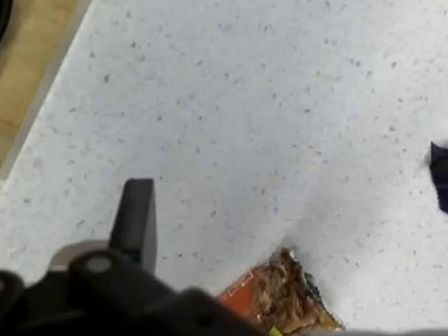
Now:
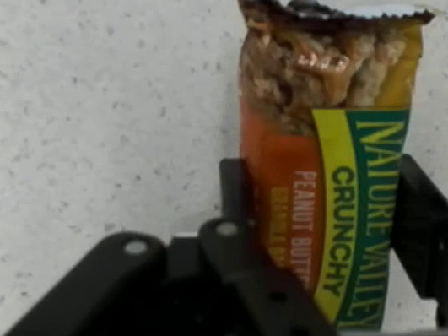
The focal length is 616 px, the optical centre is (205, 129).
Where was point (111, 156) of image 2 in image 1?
[167, 237]
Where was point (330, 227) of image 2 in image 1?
out of view
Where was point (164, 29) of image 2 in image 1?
[234, 157]
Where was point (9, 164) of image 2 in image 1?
[93, 226]
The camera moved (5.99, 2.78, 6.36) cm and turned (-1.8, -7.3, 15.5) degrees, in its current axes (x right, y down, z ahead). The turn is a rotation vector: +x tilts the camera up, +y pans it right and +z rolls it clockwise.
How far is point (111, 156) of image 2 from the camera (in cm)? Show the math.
In image 1: (167, 237)
Lens distortion: small
With the camera's turn undone = (167, 237) rotated by (1.8, 7.3, -15.5) degrees = (272, 213)
Disparity in x = 272 - 111 = 161 px
Pixels from centre = 272 - 205 = 67 px
Depth = (focal length * move right - pixels from centre * move ahead) / disparity = (616 * 5.99 - 67 * 6.36) / 161 = (3689.84 - 426.12) / 161 = 3263.72 / 161 = 20.3 cm
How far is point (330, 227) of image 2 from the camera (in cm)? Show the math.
In image 1: out of view, so can't triangulate
Depth by eye ≈ 14.8 cm
